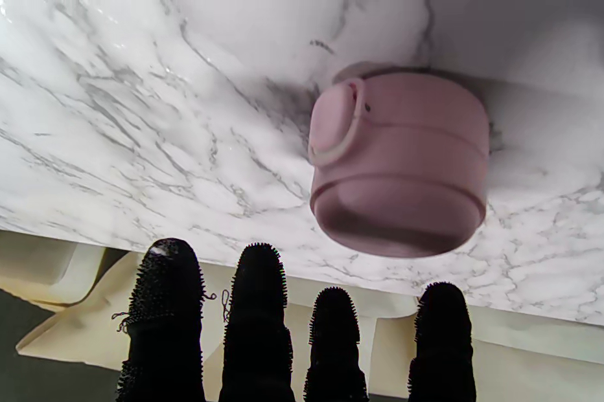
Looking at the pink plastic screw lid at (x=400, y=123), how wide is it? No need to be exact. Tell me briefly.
The width of the pink plastic screw lid at (x=400, y=123) is 0.06 meters.

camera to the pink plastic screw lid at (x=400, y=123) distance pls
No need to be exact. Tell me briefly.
Measured from the camera, the pink plastic screw lid at (x=400, y=123) is 0.11 meters away.

